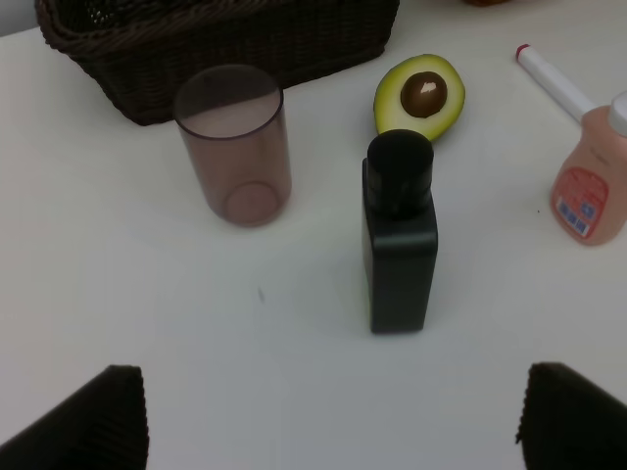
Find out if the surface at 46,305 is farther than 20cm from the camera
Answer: yes
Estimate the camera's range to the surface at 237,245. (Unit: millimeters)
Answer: 425
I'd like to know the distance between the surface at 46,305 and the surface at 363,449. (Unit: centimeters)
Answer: 22.6
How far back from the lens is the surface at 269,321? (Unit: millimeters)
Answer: 388
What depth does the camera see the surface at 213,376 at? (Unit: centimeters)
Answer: 36.6
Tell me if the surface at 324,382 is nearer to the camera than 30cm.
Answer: no
